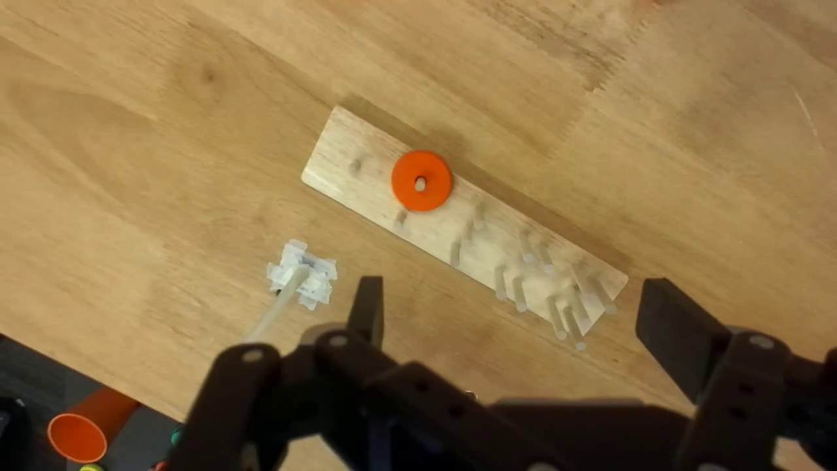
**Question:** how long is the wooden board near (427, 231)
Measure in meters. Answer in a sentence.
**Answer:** The span of the wooden board near (427, 231) along its longest direction is 0.216 m.

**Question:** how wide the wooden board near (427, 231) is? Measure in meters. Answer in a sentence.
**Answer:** The wooden board near (427, 231) measures 0.054 m across.

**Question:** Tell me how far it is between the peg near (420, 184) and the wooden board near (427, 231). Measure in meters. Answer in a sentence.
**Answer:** The Euclidean distance from the peg near (420, 184) to the wooden board near (427, 231) measures 0.039 m.

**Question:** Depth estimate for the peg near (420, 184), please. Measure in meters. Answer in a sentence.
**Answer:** The distance from the camera to the peg near (420, 184) is 0.285 m.

